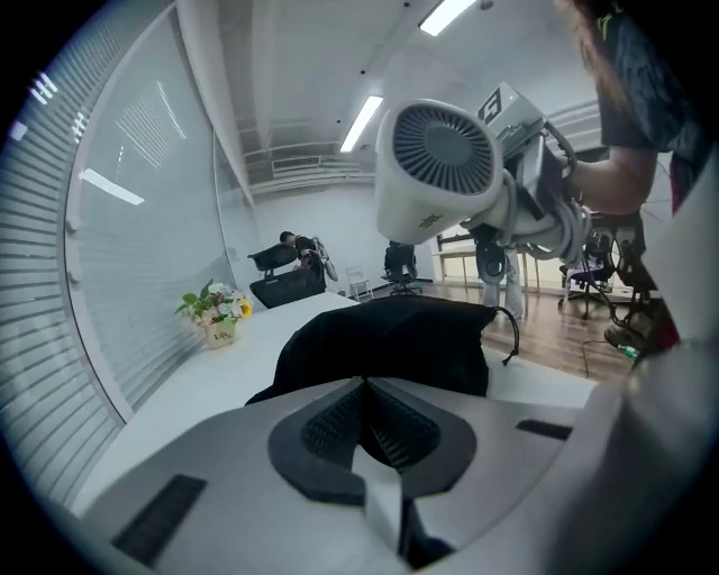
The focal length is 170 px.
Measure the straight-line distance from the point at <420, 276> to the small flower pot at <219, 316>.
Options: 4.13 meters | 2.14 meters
4.13 meters
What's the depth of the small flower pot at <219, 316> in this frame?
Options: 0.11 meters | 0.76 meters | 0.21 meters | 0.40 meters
0.40 meters
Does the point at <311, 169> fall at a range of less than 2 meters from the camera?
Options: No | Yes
No
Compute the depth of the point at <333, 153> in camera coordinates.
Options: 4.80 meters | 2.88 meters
2.88 meters
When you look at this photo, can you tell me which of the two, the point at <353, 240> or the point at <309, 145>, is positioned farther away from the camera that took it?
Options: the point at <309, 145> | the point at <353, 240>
the point at <353, 240>
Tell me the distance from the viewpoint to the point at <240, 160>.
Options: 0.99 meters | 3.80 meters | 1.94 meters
1.94 meters
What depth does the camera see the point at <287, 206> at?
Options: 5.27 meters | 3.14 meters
3.14 meters
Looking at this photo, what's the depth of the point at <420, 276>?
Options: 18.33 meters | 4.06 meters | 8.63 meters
4.06 meters
